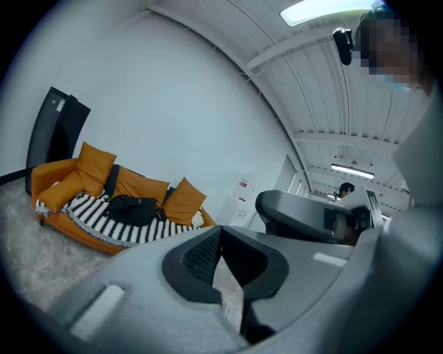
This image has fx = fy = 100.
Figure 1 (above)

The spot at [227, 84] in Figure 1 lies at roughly 1.3 meters from the camera.
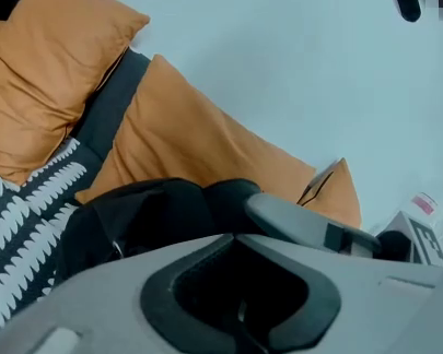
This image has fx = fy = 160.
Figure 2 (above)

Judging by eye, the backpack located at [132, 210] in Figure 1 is 0.7 meters from the camera.
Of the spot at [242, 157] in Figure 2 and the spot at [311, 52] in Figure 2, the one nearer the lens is the spot at [242, 157] in Figure 2.
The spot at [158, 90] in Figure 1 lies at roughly 0.9 meters from the camera.
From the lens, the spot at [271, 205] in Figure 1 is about 0.1 meters away.
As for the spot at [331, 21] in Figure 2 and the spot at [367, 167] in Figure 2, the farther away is the spot at [367, 167] in Figure 2.
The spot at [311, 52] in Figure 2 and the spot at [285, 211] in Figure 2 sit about 0.5 meters from each other.
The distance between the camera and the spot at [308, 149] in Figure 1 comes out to 2.6 meters.
